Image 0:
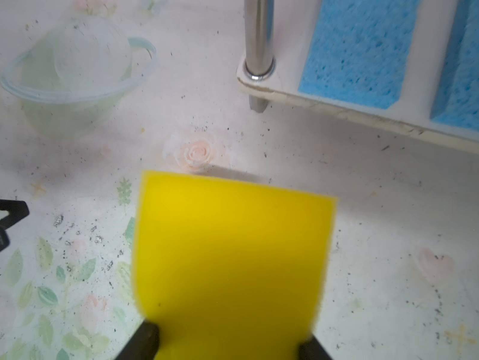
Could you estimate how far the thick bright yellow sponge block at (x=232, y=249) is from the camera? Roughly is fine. 68 millimeters
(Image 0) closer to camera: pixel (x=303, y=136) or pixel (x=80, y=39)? pixel (x=303, y=136)
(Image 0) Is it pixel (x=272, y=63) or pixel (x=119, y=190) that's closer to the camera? pixel (x=272, y=63)
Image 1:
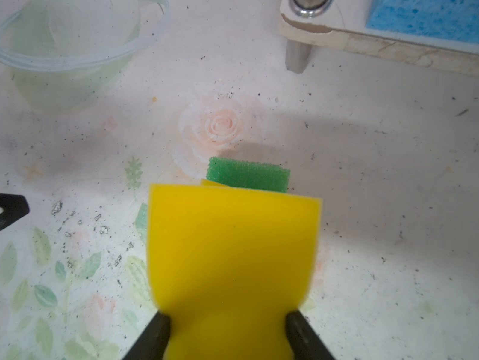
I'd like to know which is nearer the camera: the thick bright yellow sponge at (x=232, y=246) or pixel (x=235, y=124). the thick bright yellow sponge at (x=232, y=246)
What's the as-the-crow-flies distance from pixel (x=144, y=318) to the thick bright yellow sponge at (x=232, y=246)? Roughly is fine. 190 millimeters
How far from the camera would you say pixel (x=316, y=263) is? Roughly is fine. 189 millimeters
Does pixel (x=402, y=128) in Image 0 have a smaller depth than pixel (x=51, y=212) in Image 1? yes
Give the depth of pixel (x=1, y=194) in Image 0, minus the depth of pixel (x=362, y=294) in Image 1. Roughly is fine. 92 millimeters
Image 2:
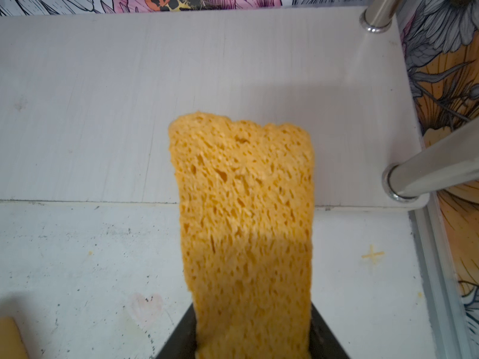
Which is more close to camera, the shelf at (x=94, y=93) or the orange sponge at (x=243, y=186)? the orange sponge
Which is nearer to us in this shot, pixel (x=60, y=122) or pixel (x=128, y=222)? pixel (x=60, y=122)
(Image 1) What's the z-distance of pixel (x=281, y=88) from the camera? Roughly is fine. 218 millimeters
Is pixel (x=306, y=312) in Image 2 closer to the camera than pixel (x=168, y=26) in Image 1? yes
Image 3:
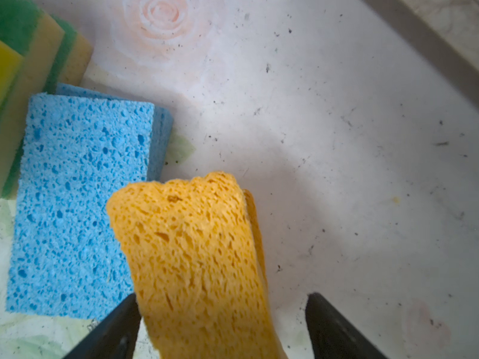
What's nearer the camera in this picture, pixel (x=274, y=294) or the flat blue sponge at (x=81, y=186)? the flat blue sponge at (x=81, y=186)
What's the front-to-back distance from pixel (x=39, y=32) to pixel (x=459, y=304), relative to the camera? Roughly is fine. 41 millimeters
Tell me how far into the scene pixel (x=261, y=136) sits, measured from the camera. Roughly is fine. 150 millimeters
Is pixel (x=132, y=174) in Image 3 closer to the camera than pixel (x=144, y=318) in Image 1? yes
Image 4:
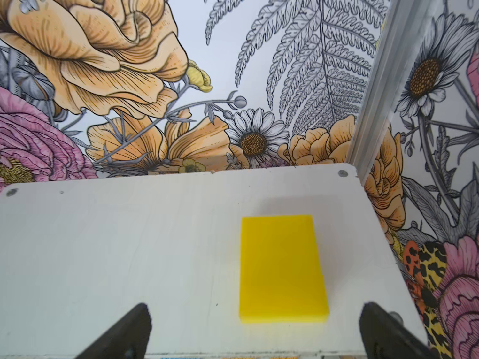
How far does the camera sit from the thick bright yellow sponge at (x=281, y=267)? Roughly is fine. 176 millimeters
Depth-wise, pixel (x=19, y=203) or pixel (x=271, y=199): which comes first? pixel (x=271, y=199)
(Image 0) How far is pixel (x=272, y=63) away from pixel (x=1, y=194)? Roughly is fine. 416 millimeters
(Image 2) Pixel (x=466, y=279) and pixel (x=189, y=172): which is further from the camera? pixel (x=466, y=279)
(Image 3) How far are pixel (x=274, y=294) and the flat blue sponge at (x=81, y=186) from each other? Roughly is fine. 140 millimeters
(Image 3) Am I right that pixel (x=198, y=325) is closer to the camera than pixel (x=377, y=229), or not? yes
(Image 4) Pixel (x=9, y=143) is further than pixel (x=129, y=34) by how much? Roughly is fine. 120 millimeters
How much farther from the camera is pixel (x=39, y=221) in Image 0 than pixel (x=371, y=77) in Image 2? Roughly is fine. 77 millimeters
